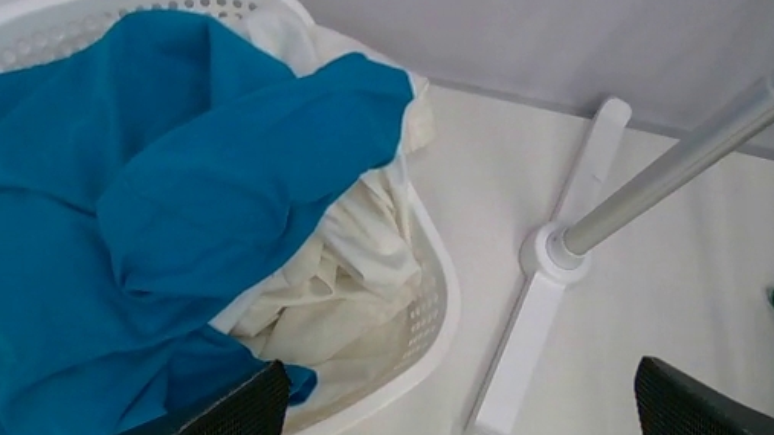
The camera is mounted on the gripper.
Input: What's the approach distance from the fingertips to the white basket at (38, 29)? In mm, please.
Output: 314
Input: do i go right to grab the white basket? Yes or no?
Output: No
